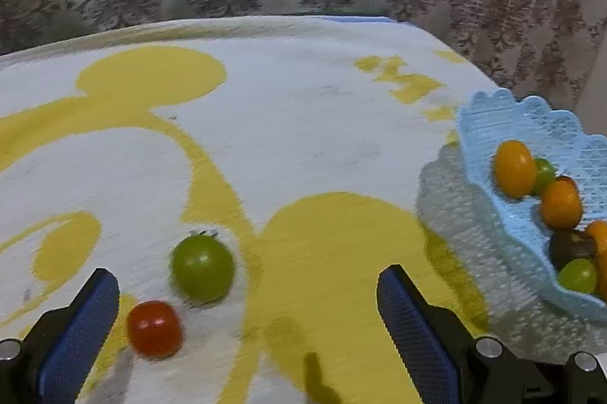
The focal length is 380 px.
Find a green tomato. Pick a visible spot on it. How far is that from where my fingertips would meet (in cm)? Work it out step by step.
Where the fingertips would meet: pixel (246, 266), depth ~ 13.1 cm
Green tomato: pixel (202, 263), depth ~ 18.2 cm
Forward = object depth - fingertip depth = 18.2 - 13.1 = 5.1 cm
Right of the fingertips ~ -2.2 cm
Down from the fingertips ~ 1.2 cm
Total distance = sqrt(forward**2 + right**2 + down**2) = sqrt(5.1**2 + (-2.2)**2 + 1.2**2) = 5.7 cm
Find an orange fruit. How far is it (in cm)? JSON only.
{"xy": [515, 170], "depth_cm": 22.5}
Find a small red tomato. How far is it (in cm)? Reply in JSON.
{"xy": [154, 327], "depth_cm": 16.0}
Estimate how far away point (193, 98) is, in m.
0.329
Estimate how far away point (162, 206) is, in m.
0.242
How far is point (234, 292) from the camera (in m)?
0.199
